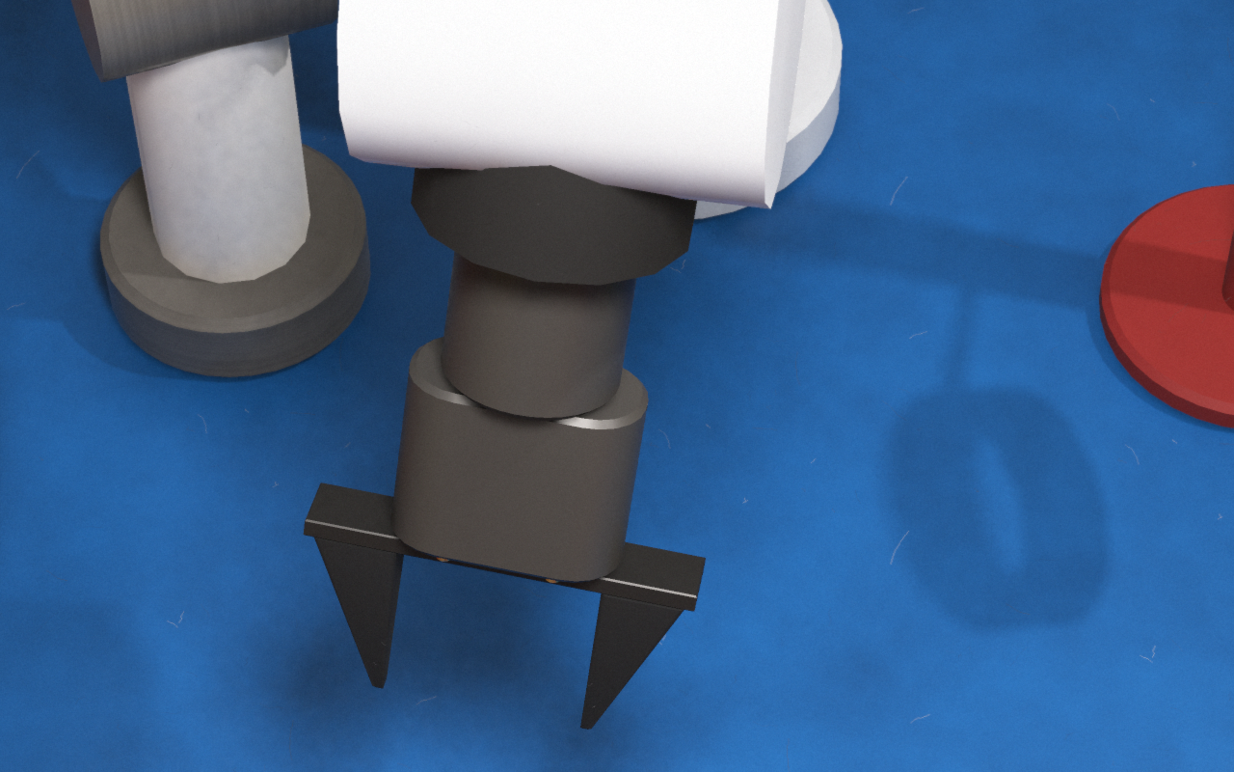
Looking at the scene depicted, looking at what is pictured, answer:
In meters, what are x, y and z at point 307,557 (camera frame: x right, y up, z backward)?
(-0.117, -0.064, -1.275)

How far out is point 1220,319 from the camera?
132.4 centimetres

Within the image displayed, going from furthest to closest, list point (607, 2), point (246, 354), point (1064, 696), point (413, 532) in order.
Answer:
point (246, 354) → point (1064, 696) → point (413, 532) → point (607, 2)

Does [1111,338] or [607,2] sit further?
[1111,338]

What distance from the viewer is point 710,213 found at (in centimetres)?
137.2

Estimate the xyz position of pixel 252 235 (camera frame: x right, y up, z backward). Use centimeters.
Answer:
(-13.9, 5.7, -129.6)

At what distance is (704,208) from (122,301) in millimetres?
236

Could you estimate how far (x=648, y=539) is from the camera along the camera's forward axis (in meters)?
1.279

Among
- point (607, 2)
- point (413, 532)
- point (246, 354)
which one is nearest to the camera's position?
point (607, 2)

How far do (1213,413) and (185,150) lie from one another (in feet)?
1.324

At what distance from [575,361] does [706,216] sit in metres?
0.395

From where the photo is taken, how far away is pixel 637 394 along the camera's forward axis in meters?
1.017

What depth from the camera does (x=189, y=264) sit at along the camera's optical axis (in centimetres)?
131.1

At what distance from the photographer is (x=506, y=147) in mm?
928

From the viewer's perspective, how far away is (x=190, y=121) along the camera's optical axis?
1.243 m

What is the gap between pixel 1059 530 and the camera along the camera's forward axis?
1.279 metres

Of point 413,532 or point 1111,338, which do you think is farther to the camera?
point 1111,338

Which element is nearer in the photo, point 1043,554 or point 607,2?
point 607,2

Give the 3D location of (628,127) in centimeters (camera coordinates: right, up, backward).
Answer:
(0.3, 6.9, -91.3)

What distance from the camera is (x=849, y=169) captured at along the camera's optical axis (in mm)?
1394

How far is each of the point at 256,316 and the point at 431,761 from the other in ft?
0.645

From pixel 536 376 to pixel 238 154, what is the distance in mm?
309

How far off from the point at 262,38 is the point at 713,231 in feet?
0.781
